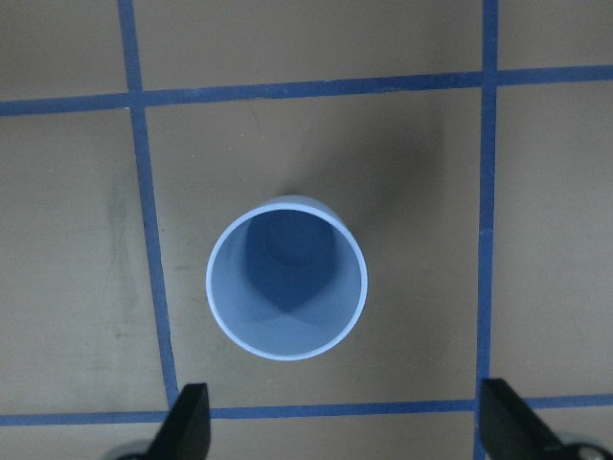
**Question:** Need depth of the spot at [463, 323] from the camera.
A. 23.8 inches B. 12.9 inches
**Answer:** B. 12.9 inches

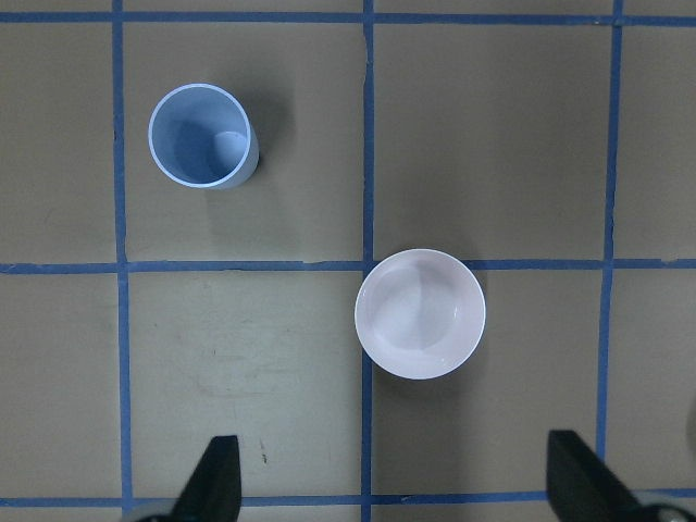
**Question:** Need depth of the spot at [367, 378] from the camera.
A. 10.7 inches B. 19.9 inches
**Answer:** B. 19.9 inches

